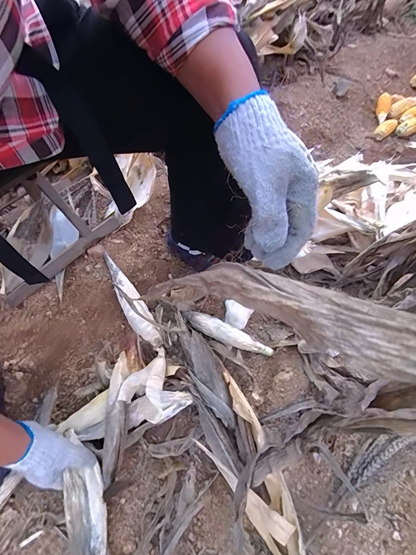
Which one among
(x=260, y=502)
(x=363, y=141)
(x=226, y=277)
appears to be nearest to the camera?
(x=226, y=277)

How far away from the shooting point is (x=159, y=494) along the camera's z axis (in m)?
0.475

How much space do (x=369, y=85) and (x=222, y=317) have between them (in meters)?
1.163

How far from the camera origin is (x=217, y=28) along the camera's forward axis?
0.246 metres

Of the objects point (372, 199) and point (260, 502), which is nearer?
point (260, 502)

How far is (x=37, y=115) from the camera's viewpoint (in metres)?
0.320

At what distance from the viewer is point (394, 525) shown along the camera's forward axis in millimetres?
461

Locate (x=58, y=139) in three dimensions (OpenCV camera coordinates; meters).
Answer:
(-0.175, -0.162, 0.338)

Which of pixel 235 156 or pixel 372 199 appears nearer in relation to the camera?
pixel 235 156

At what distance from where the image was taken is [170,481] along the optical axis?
1.584ft

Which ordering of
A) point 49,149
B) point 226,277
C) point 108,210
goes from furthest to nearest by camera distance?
point 108,210
point 49,149
point 226,277

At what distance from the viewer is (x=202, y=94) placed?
0.266 m

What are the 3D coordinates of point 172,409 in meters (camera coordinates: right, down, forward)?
(-0.066, 0.241, 0.528)

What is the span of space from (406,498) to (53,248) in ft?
2.771

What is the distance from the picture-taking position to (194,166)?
44.4 cm

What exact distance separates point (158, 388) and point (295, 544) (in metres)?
0.286

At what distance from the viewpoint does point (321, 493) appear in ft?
1.514

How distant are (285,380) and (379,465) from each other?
0.625ft

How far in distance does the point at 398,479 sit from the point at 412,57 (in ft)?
4.732

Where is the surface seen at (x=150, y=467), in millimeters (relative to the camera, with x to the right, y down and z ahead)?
(-99, 328, 498)

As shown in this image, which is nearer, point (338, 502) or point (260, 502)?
point (260, 502)

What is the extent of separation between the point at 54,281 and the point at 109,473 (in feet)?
1.334

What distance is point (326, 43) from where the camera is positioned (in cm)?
104.6
